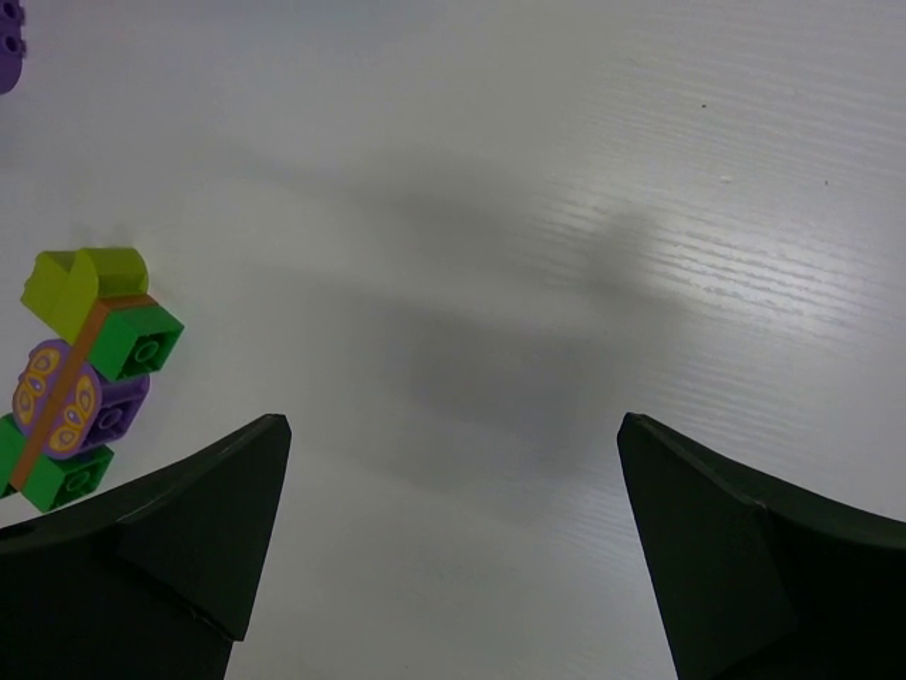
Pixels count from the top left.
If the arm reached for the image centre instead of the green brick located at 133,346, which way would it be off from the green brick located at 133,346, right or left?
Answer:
right
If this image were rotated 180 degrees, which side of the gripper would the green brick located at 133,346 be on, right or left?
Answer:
right
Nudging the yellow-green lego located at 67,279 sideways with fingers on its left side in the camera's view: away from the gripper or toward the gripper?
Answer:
toward the gripper
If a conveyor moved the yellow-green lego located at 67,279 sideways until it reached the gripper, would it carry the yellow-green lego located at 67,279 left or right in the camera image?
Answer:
right
